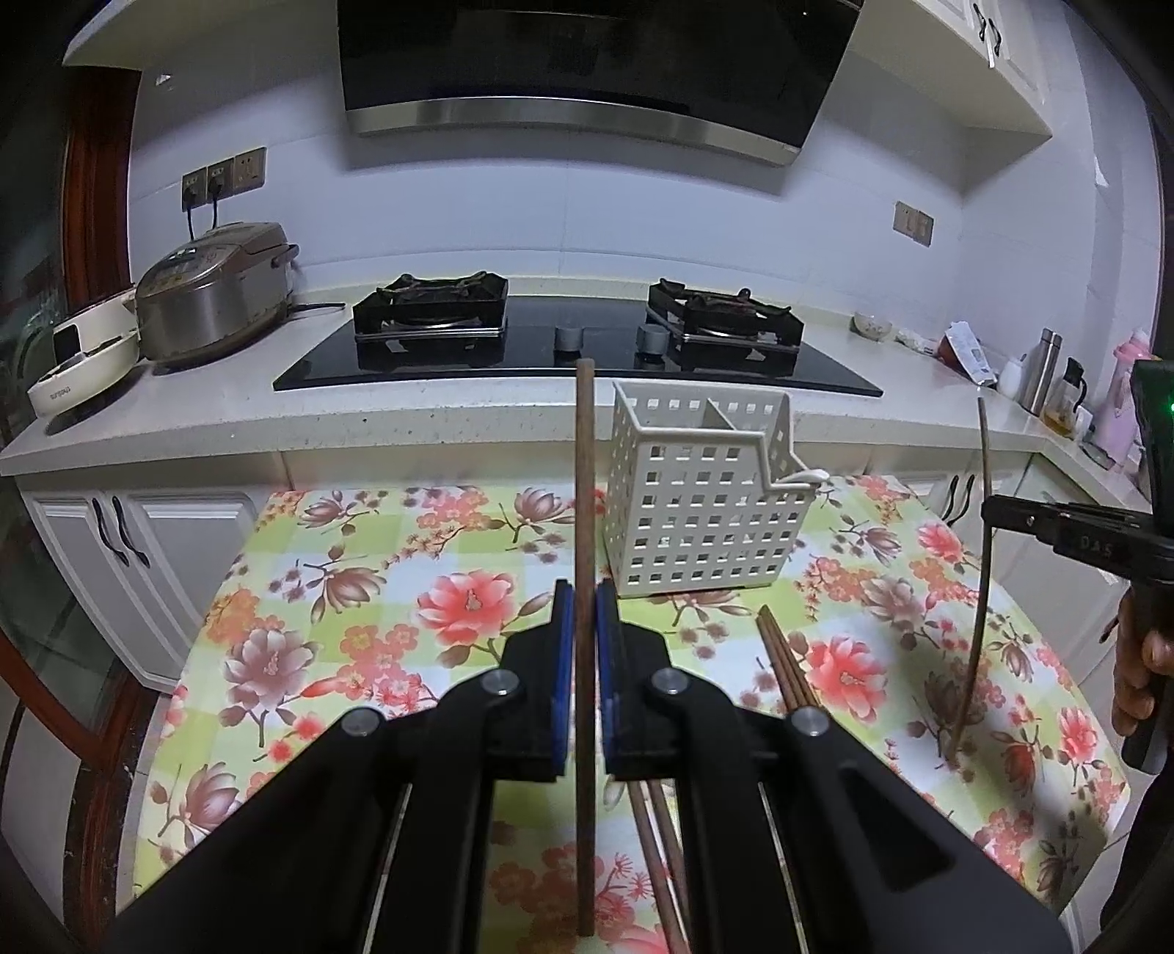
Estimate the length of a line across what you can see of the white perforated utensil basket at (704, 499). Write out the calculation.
Physical size ≈ 16.3 cm
Opposite edges: (707, 591), (719, 386)
Apparent size = √((719 - 707)² + (591 - 386)²) = 205 px
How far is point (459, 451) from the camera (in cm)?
43.6
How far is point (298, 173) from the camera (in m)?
0.649
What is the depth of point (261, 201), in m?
0.658
